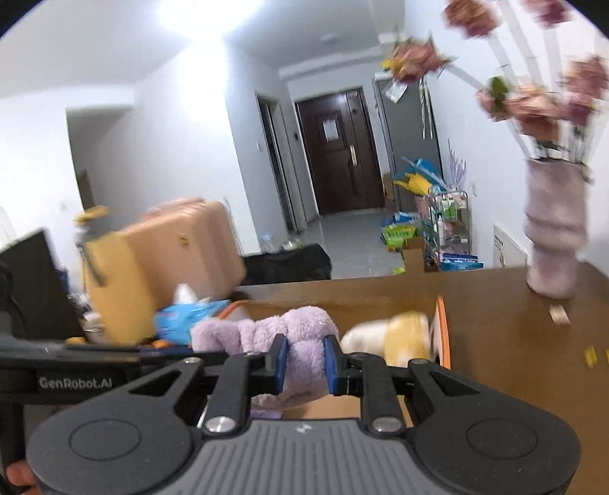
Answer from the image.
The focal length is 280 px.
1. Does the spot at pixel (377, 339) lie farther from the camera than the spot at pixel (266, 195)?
no
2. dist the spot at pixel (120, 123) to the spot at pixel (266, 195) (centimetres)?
roughly 232.1 cm
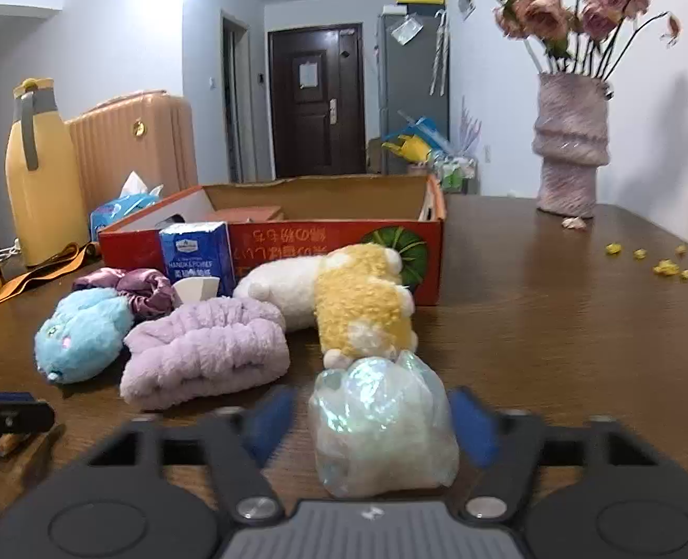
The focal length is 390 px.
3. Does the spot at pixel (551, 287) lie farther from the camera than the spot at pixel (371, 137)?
no
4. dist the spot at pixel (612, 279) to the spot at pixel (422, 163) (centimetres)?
roughly 235.3 cm
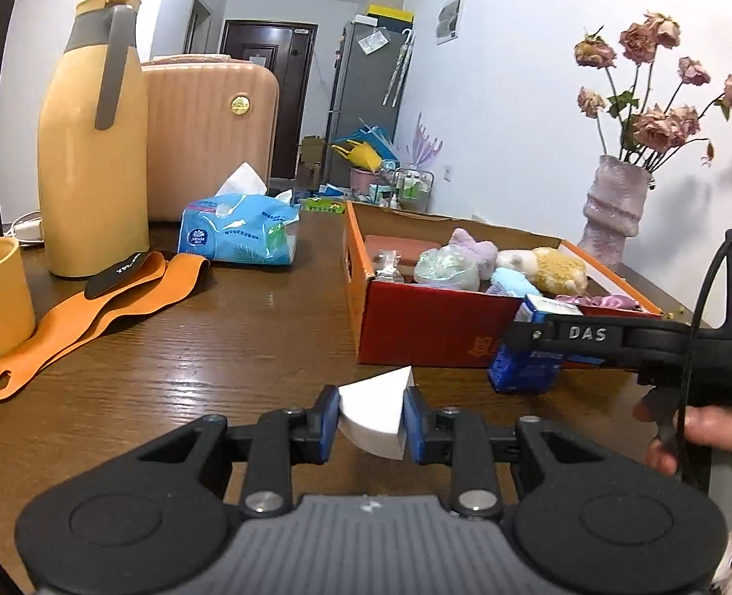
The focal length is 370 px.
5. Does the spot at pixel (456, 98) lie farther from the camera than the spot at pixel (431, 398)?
yes
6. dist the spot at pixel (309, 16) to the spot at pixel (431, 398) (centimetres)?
roughly 490.1 cm
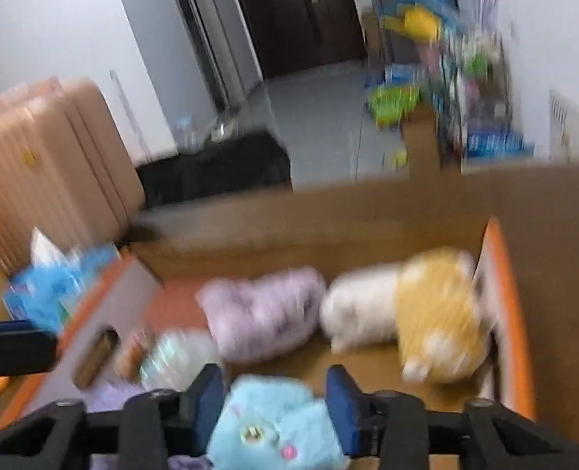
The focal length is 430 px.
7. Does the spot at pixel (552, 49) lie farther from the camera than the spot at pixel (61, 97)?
yes
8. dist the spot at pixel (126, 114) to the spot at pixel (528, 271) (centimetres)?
roughly 283.5 cm
